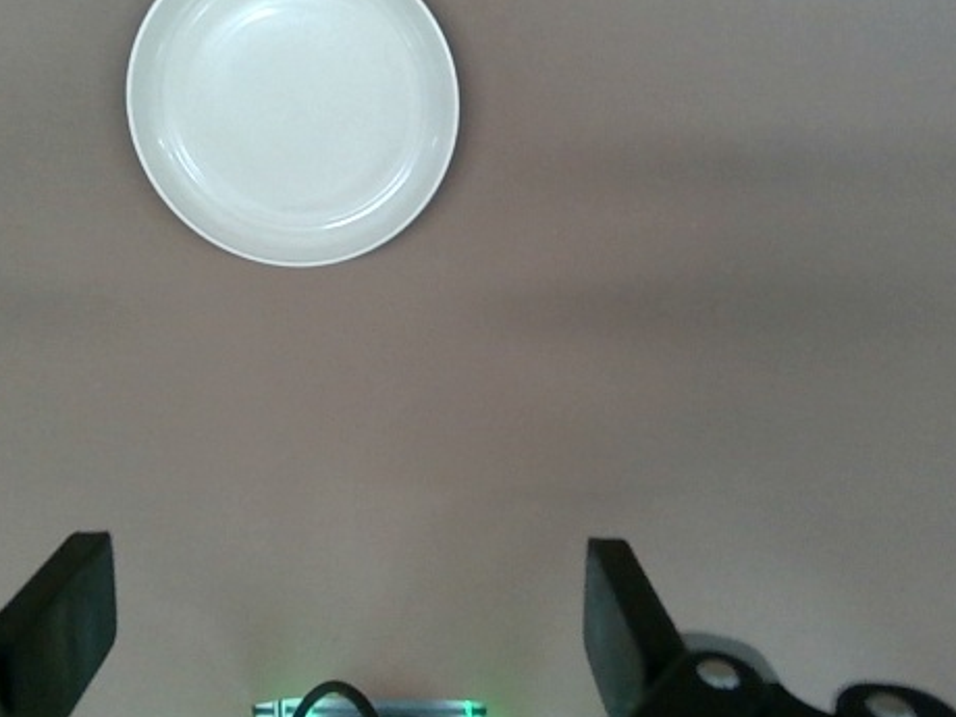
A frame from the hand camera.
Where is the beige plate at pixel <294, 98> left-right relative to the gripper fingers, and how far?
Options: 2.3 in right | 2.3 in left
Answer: 2.3 in left
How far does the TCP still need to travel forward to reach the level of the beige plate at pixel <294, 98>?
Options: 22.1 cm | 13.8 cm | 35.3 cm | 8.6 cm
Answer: 35.3 cm
